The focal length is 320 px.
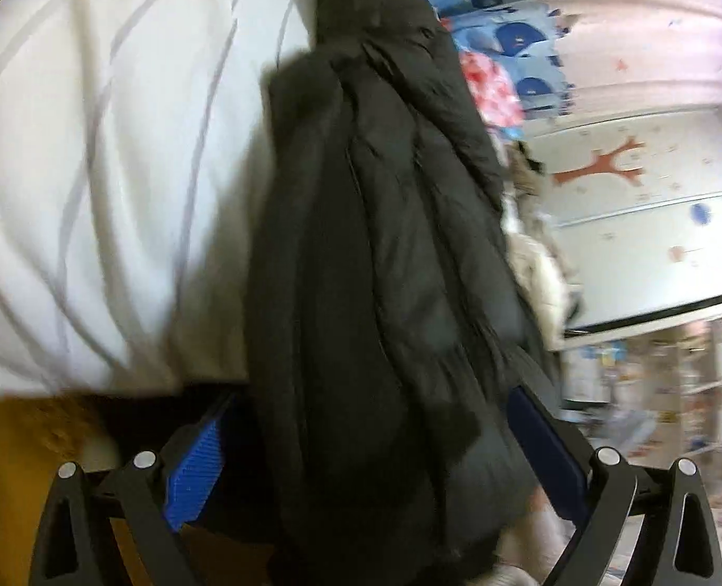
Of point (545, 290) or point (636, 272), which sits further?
point (636, 272)

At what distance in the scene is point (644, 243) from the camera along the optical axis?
1190 millimetres

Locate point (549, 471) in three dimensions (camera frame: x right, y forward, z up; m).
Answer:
(0.054, 0.071, -0.052)

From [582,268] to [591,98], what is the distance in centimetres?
93.3

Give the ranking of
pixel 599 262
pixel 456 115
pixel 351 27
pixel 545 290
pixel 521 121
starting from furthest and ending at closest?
pixel 599 262 > pixel 521 121 > pixel 545 290 > pixel 456 115 > pixel 351 27

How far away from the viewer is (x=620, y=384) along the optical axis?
1530 millimetres

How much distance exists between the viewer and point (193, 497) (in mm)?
67

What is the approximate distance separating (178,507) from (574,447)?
106mm

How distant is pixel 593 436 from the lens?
0.99 metres

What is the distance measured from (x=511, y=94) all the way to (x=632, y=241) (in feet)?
3.33

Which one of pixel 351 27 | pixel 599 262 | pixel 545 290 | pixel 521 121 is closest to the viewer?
pixel 351 27

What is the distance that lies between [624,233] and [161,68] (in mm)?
1909

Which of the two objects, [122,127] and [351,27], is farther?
[351,27]

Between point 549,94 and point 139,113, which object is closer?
point 139,113

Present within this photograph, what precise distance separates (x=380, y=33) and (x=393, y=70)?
49 millimetres

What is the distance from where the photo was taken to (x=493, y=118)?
945 mm

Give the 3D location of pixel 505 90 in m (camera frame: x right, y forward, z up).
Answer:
(0.550, 0.977, 0.793)

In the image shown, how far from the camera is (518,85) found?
3.808 ft

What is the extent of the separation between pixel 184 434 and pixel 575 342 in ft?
5.69

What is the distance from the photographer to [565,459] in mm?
65

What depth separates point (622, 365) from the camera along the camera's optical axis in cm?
153.8

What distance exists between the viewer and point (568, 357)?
140.4 centimetres

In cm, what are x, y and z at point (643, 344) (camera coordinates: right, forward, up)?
(181.1, 145.7, -31.6)
